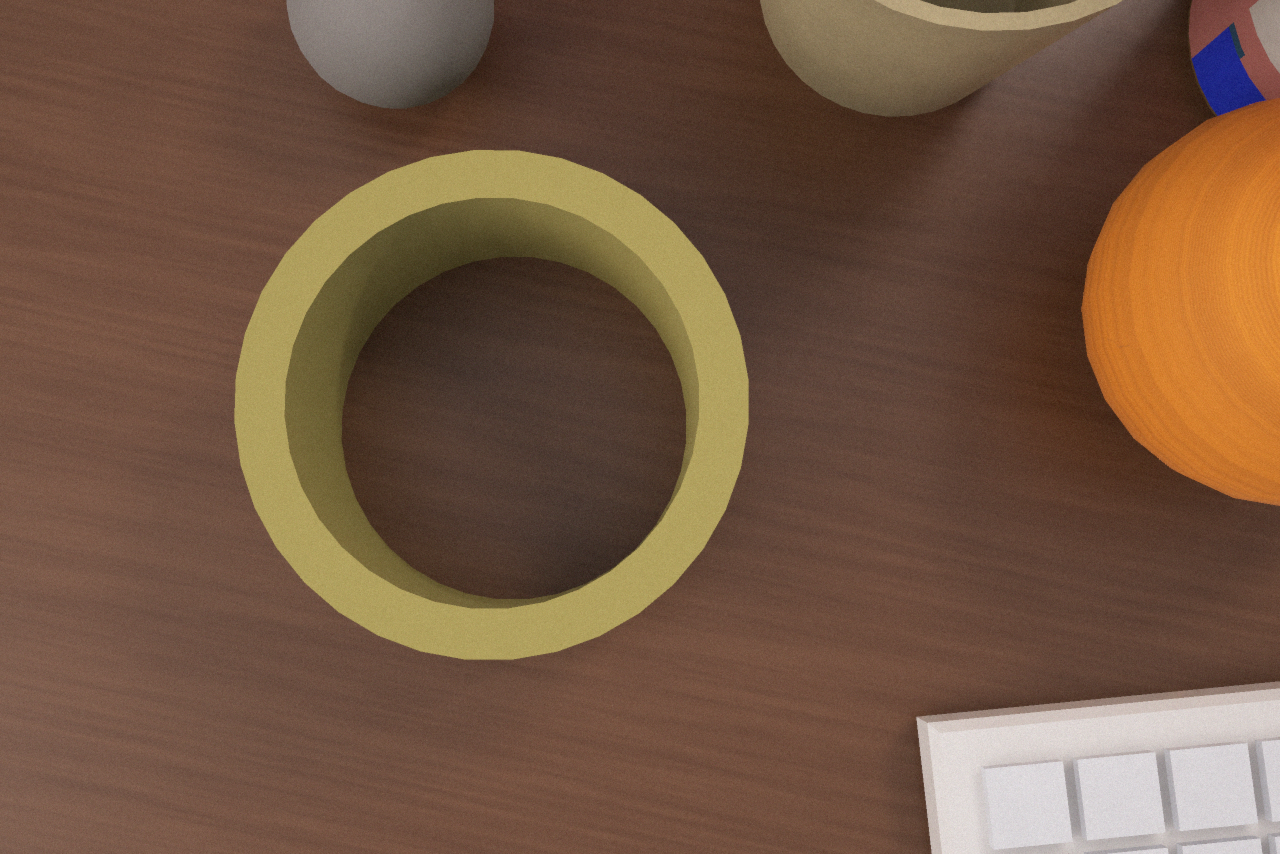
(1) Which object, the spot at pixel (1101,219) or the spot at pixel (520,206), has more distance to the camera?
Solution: spot at pixel (1101,219)
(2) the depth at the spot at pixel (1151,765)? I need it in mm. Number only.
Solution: 262
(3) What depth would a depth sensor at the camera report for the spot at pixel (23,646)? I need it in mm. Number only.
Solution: 278
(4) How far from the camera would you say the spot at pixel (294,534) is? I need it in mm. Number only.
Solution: 234
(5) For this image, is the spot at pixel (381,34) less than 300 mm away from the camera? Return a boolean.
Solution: True
